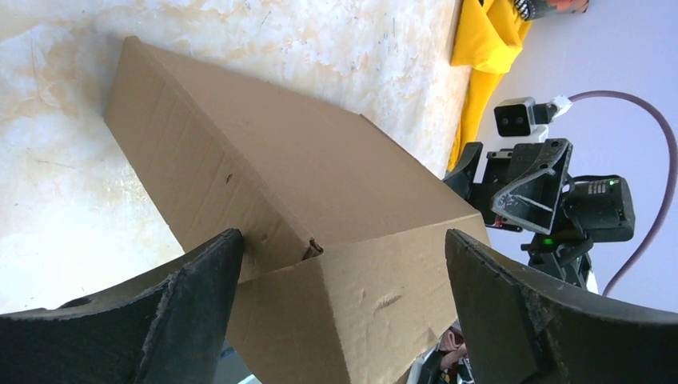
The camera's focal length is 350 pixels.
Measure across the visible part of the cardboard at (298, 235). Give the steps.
Actual size ~ 23.9 cm
Edge pixels: (115, 80), (428, 346)
Size in pixels = sqrt((428 - 115)**2 + (346 - 80)**2) = 411 px
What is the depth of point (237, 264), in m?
0.138
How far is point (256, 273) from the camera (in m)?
0.143
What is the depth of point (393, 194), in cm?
21.8
